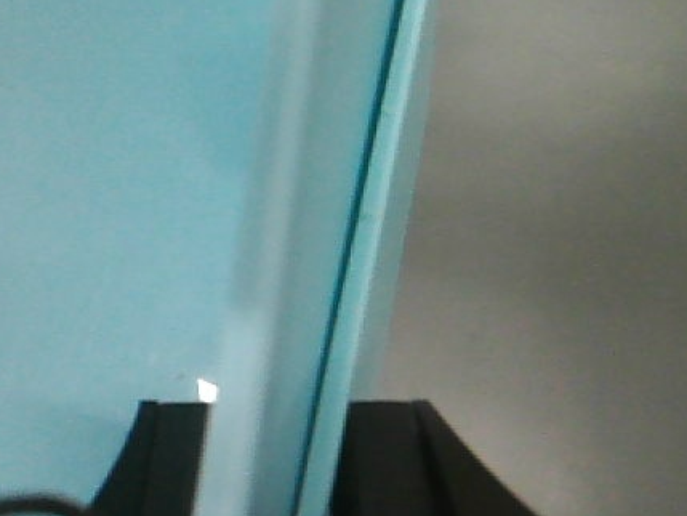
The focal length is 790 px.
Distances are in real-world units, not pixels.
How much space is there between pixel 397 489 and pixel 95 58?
0.411 ft

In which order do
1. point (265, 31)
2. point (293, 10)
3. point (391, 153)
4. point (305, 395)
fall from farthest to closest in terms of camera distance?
point (265, 31) > point (391, 153) > point (305, 395) > point (293, 10)

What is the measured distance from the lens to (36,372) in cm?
17.6

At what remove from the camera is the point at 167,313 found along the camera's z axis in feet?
0.578

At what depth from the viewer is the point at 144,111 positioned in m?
0.175

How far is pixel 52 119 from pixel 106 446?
0.075m

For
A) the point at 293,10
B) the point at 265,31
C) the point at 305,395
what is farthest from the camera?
the point at 265,31

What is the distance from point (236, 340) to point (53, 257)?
11.1 centimetres

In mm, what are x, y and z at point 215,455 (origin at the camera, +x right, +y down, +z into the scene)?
(-14, 21, 85)

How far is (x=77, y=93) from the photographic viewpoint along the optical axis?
0.576 ft

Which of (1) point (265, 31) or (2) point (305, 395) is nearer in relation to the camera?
(2) point (305, 395)

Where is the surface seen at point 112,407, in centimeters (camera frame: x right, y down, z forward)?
(-5.1, 3.4, 17.5)

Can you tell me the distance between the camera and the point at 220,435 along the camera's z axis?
3.27 inches

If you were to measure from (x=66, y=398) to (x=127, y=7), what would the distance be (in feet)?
0.292

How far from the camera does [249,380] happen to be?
0.079 meters

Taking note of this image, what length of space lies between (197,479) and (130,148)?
0.339ft

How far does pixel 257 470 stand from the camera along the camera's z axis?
0.274ft

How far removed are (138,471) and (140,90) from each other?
0.106 meters

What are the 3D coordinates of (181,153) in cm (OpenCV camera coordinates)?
(-3.6, -2.4, 17.6)

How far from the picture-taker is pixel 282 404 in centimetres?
8.8

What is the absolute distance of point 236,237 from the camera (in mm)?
177

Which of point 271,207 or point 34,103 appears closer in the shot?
point 271,207
